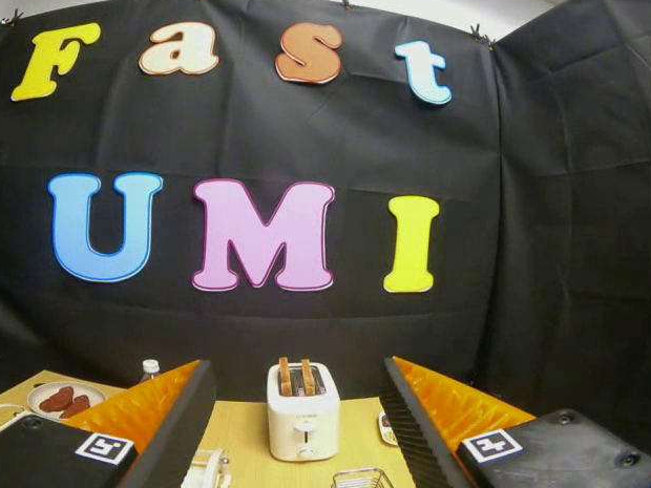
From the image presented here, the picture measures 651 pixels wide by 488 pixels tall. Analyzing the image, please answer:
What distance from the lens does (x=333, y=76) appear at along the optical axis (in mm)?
876

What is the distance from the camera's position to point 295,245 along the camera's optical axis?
84.3 centimetres

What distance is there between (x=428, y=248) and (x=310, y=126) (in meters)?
0.505

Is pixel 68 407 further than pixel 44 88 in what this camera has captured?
No

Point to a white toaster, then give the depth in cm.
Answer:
[303, 426], 47.5 cm

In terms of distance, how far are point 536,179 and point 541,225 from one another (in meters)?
0.166

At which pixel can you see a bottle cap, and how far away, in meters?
(150, 367), 0.518 meters

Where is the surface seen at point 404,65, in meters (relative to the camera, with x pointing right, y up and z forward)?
(0.262, 0.643, 0.935)

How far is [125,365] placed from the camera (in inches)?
29.41

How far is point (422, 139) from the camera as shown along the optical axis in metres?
0.944

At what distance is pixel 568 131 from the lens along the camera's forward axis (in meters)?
0.808

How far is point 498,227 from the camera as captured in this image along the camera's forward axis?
102.4 centimetres

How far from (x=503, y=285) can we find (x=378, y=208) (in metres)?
0.521

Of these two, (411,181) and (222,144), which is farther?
(411,181)

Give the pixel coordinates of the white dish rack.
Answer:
(219, 486)

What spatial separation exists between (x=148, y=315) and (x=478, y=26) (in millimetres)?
1659

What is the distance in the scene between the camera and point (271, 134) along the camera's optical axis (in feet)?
2.722

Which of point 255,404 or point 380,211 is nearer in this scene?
point 255,404

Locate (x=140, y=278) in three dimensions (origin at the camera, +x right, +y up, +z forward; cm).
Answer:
(-45.0, -10.3, 75.2)

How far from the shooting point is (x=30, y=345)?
0.684m
